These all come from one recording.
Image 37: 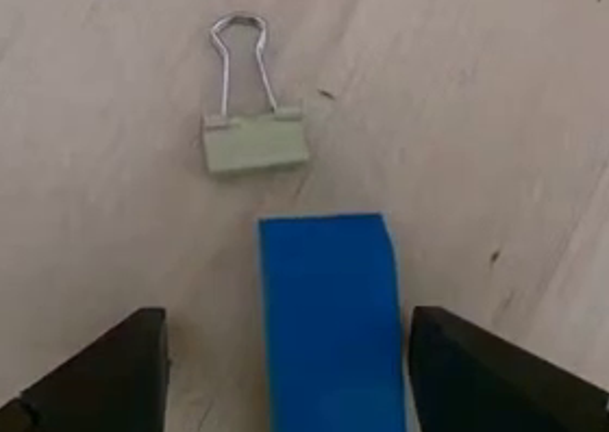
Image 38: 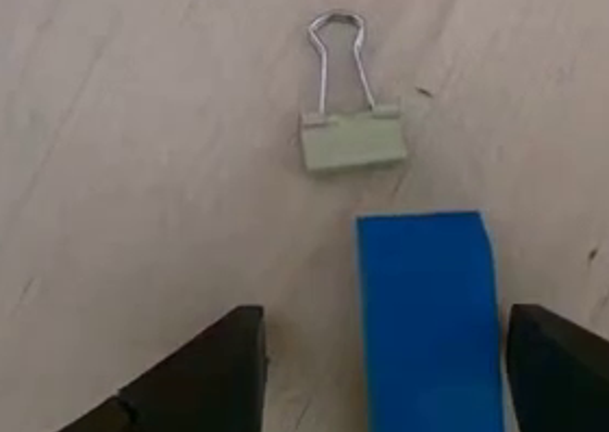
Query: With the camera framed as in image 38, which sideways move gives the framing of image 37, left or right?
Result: right
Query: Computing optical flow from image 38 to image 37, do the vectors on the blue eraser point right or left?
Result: left
